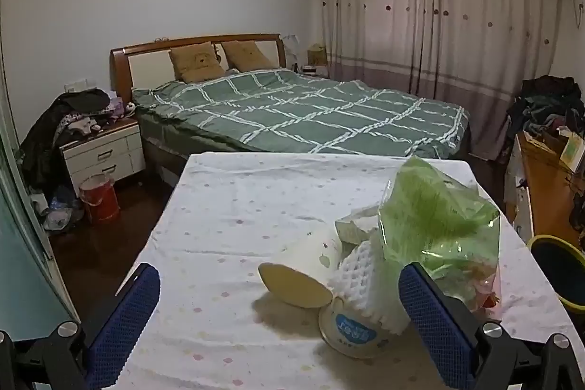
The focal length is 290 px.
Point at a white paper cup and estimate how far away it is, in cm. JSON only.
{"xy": [297, 276], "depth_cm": 29.1}
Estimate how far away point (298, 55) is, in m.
3.44
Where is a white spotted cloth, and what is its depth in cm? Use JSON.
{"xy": [231, 384], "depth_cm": 22.9}
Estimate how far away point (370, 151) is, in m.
1.13
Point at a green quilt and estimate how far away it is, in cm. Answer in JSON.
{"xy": [281, 110], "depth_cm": 171.8}
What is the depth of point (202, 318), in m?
0.30
